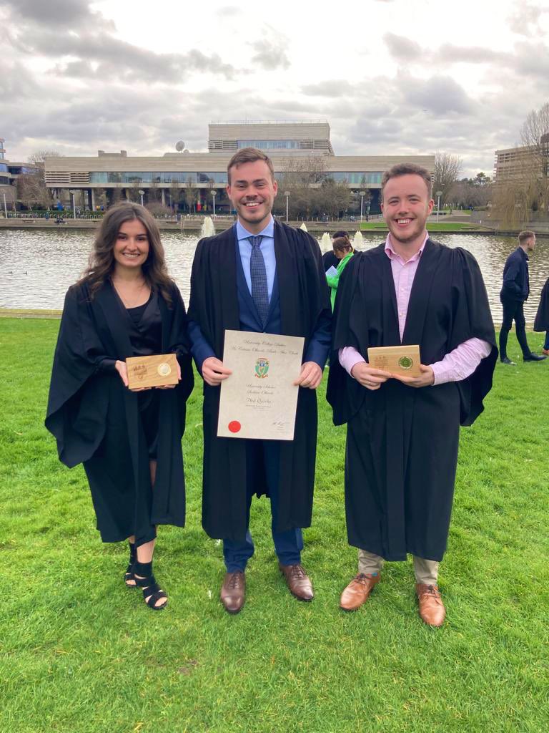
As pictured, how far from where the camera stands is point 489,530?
370cm

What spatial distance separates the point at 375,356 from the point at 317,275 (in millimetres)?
654

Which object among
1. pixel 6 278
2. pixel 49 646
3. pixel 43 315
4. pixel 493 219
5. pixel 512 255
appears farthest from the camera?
pixel 493 219

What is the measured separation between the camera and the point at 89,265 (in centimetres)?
281

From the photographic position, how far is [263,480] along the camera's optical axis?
316cm

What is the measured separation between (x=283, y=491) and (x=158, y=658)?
1.07 m

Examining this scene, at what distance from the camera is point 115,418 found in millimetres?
2811

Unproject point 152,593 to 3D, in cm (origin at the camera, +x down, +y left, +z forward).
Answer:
(135, 72, 297)

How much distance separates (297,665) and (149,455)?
137cm

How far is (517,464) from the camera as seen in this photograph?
15.6 ft

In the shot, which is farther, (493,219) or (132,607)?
(493,219)

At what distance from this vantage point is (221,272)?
9.21ft

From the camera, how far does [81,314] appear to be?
271 centimetres

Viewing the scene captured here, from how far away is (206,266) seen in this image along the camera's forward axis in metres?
2.86

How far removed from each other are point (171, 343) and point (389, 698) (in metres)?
2.08

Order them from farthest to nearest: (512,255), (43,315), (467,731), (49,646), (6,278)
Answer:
(6,278), (43,315), (512,255), (49,646), (467,731)

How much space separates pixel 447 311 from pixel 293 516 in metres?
1.49

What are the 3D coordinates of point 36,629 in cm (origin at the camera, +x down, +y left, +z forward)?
(144, 131, 273)

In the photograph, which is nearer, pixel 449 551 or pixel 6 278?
pixel 449 551

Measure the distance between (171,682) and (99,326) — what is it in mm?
1834

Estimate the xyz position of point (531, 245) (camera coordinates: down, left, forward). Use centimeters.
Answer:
(-217, -460, 895)

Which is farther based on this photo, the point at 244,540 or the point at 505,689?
the point at 244,540

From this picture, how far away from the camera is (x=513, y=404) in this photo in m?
6.41
